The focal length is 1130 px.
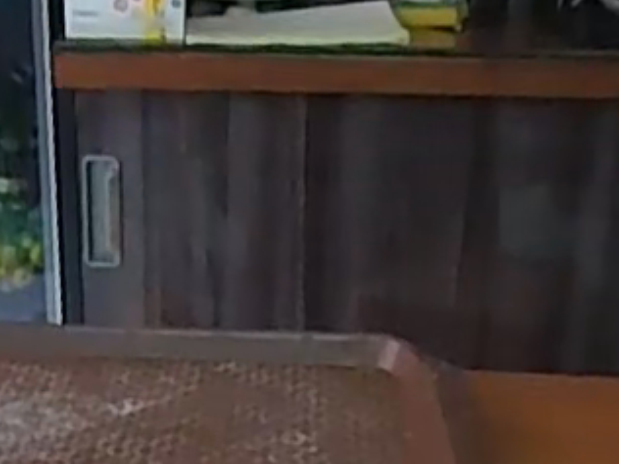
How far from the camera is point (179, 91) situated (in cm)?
137.3

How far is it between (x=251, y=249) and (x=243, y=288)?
56 mm

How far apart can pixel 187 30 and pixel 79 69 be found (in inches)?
5.56

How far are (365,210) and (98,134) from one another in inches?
13.56

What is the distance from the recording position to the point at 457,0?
1.54 metres

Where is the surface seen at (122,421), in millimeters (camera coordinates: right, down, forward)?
(-111, 113, 663)

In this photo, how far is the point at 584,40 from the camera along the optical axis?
159.3 centimetres

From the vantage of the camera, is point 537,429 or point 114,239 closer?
point 537,429

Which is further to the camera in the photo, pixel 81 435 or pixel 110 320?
pixel 110 320

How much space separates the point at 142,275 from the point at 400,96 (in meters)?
0.40

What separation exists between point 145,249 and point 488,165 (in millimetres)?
435

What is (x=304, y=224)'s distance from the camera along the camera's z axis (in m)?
1.43

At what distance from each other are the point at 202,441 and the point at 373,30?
0.87m

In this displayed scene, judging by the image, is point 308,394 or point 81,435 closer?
point 81,435

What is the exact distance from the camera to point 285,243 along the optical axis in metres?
1.44

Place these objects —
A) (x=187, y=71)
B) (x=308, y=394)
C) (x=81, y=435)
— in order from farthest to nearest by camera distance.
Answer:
(x=187, y=71), (x=308, y=394), (x=81, y=435)

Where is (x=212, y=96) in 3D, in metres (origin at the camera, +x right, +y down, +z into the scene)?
(-0.118, -0.163, 1.371)

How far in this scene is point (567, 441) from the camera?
69.3cm

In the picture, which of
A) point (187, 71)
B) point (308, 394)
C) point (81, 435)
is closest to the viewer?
point (81, 435)

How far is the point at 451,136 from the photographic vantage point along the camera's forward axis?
1370 millimetres

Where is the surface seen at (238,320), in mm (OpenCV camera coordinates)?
(-94, 114, 1463)

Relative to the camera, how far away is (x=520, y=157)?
54.38 inches

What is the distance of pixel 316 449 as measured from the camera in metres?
0.65
